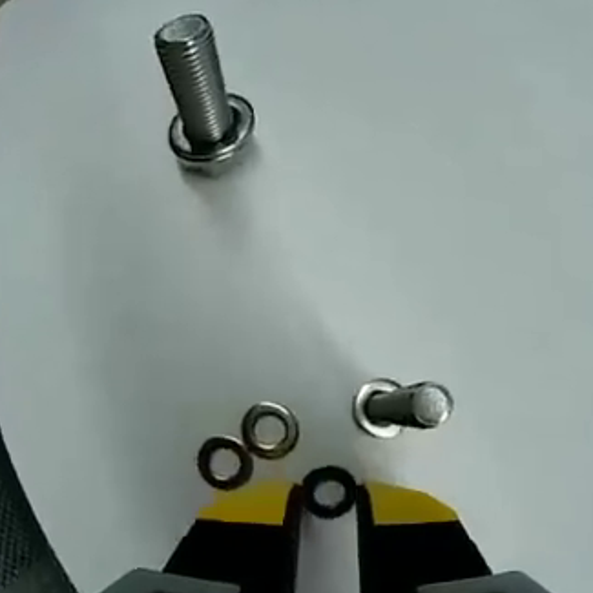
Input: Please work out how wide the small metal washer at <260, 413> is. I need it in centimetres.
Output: 2.0 centimetres
